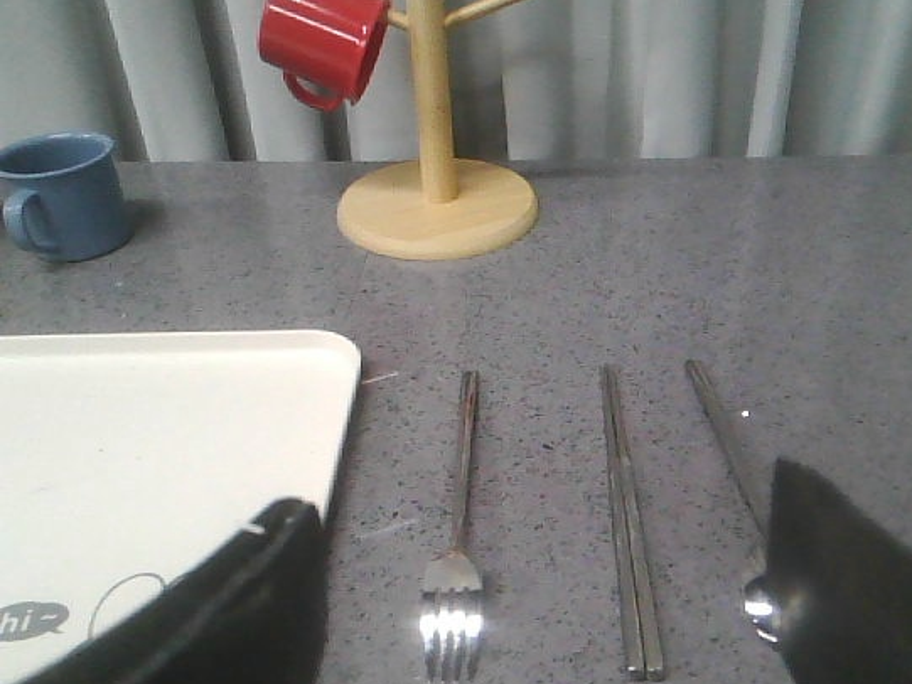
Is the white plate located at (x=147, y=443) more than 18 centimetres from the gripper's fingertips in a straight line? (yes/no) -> Yes.
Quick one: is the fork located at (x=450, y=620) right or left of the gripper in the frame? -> left
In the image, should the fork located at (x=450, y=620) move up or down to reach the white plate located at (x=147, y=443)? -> up
